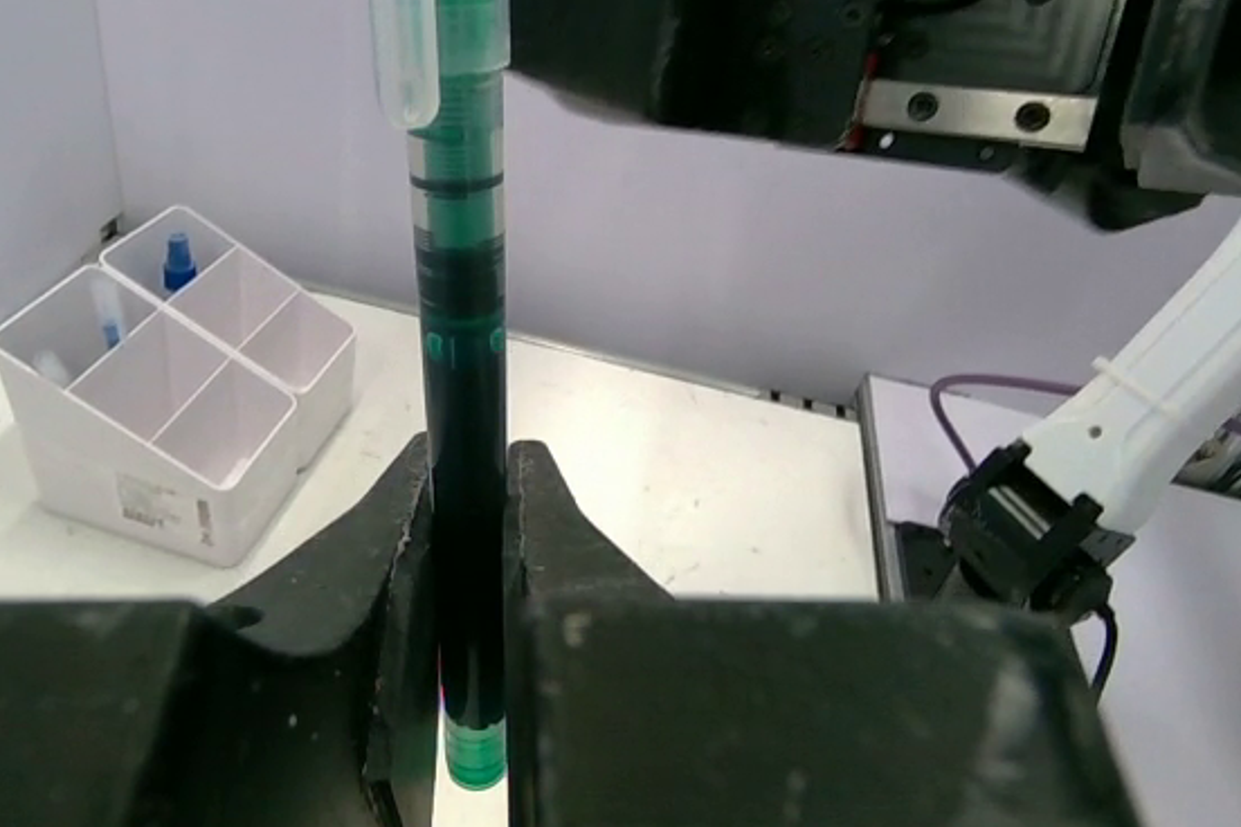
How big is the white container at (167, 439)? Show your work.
True size ≈ 21.8 cm
Edges: (70, 515), (255, 255)
Size in pixels = √((255 - 70)² + (515 - 255)²) = 319 px
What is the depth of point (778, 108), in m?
0.186
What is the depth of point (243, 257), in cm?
64.9
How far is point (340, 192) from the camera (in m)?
0.826
